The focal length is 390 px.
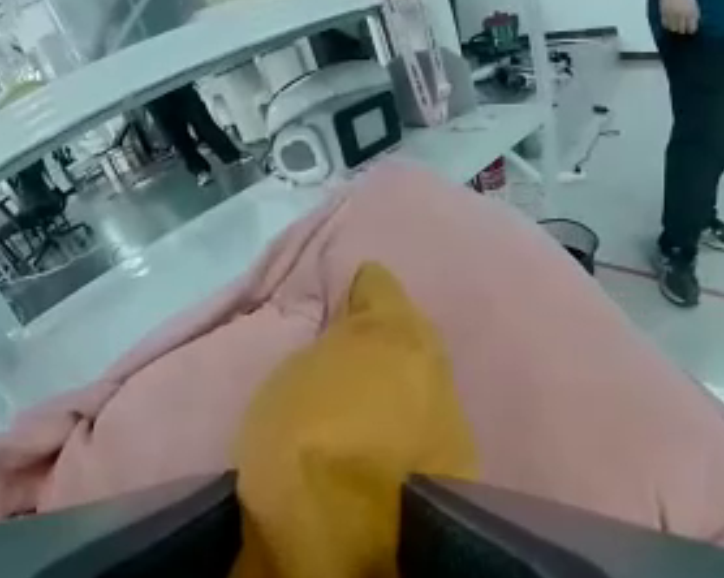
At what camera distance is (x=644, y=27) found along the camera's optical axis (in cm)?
299.7

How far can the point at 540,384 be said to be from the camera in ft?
0.675

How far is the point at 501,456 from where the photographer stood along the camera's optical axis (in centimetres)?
21.2

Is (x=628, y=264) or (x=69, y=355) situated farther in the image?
(x=628, y=264)

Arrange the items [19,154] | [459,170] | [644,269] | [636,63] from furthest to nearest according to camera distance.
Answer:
[636,63], [644,269], [459,170], [19,154]

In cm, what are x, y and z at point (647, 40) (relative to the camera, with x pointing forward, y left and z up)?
(306.0, -286.4, 241.8)

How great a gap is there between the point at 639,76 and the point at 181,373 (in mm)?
4260

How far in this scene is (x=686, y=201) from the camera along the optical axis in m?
1.044

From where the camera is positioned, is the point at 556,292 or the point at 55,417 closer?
the point at 55,417

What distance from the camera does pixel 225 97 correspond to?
3101 millimetres

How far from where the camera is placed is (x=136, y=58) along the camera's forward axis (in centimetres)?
36.6

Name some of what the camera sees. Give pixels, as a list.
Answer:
- orange fabric (334, 412)

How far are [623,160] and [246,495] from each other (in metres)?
2.458

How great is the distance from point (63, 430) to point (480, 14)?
187.69 inches

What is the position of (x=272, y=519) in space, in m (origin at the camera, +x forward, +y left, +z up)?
(0.094, 0.023, -0.062)

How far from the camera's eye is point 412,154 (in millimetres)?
934

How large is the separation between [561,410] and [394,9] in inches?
26.54

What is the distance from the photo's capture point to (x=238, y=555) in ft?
0.317
